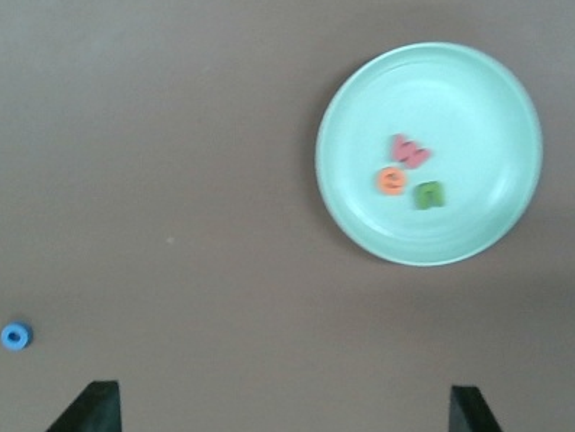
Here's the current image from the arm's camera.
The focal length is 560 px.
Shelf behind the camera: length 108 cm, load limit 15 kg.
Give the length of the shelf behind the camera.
The shelf behind the camera is 108 cm long.
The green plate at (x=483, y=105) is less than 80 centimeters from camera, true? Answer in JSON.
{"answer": true}
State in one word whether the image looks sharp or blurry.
Blurry
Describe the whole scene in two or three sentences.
A pale turquoise plate sits on a plain grey-brown surface, holding three small letter-like pieces in pink, orange and green. A small blue ring-shaped piece lies apart on the left side. Two dark gripper tips show at the bottom edge.
